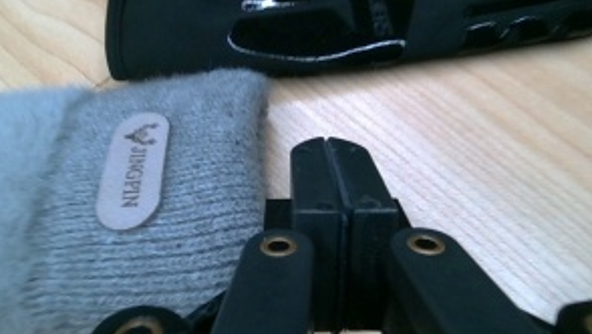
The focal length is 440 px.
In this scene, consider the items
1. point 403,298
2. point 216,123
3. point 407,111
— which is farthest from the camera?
point 407,111

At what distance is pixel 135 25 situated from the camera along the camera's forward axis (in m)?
0.166

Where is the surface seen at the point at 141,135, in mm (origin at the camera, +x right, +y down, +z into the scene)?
(-48, -10, 135)

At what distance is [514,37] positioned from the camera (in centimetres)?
16.3

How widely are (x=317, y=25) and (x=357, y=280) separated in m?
0.116

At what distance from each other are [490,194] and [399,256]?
88 millimetres

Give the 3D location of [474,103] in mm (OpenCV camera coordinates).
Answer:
(65, -23, 160)

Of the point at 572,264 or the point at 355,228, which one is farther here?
the point at 572,264

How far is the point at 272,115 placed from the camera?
0.535 ft

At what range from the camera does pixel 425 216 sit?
14.1 cm

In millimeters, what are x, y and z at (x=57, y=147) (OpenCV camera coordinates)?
(-76, -6, 137)

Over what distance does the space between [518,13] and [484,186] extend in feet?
0.232

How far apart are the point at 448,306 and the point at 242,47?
0.128 metres

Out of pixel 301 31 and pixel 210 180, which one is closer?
pixel 210 180

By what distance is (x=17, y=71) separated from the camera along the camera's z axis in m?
0.183

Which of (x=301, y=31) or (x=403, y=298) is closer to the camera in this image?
(x=403, y=298)

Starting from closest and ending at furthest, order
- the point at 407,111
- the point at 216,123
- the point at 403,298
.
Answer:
1. the point at 403,298
2. the point at 216,123
3. the point at 407,111

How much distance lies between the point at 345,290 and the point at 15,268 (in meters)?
0.093

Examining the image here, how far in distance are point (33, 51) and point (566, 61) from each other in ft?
0.724

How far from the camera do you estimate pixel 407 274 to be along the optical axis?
64 mm

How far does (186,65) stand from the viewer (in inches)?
6.37

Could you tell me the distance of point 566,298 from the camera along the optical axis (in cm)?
12.6

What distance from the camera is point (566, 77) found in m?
0.162
